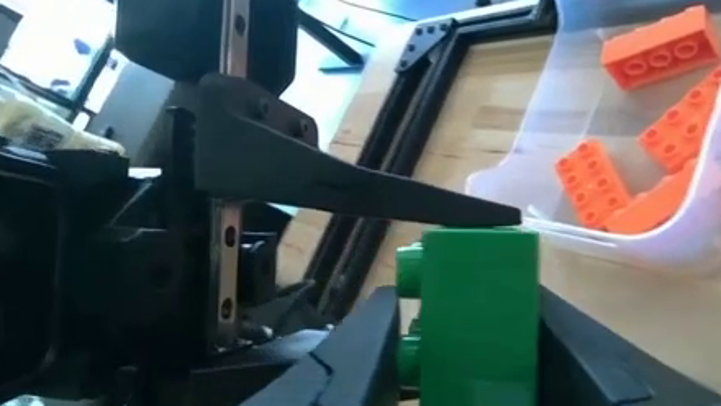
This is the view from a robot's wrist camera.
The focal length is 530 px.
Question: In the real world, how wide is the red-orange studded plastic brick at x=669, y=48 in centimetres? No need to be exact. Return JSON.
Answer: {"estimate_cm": 4}

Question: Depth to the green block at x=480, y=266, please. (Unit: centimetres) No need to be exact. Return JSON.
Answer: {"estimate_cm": 9}

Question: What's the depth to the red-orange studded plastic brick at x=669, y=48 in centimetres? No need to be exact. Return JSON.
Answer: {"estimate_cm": 35}

